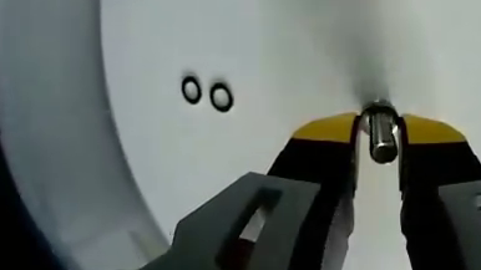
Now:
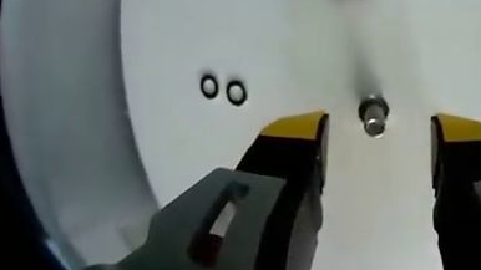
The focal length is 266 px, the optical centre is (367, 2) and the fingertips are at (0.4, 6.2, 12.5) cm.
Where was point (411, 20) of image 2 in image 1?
[423, 7]
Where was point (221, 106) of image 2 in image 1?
[204, 112]
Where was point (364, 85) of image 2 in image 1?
[367, 86]
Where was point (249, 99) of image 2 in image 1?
[235, 104]
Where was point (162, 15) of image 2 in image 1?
[141, 9]
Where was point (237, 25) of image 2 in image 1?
[220, 18]
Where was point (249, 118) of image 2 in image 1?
[238, 125]
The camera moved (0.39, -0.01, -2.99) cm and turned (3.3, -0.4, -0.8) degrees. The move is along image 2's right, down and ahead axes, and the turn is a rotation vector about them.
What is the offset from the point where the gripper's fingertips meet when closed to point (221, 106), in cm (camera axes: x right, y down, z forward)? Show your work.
Same point in image 1: (204, 112)
Lens distortion: too large to triangulate
Depth ≈ 16.4 cm
Right of the camera ≈ -10.8 cm
Down from the camera ≈ 7.7 cm
Offset = (right, down, depth) − fingertips = (-10.8, 7.7, 16.4) − (0.4, 6.2, 12.5) = (-11.2, 1.5, 3.9) cm
Is that point where the fingertips would close? no
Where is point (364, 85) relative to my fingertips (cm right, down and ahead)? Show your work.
Same point in image 1: (367, 86)
Lens distortion: small
With the camera's turn undone = (367, 86) rotated by (-3.3, 0.4, 0.8) degrees = (368, 103)
Shift in y = 103 − 85 = 18 px
Pixels from centre = 103 − 2 = 101 px
Depth = (focal length × move down − pixels from centre × move ahead) ÷ shift = (266 × (-0.01) − 101 × (-2.99)) ÷ 18 = (-2.66 − (-301.99)) ÷ 18 = 299.33 ÷ 18 = 16.6 cm
Right of the camera ≈ -0.2 cm
Down from the camera ≈ 5.4 cm
Offset = (right, down, depth) − fingertips = (-0.2, 5.4, 16.6) − (0.4, 6.2, 12.5) = (-0.6, -0.8, 4.1) cm
Is that point where the fingertips would close? no
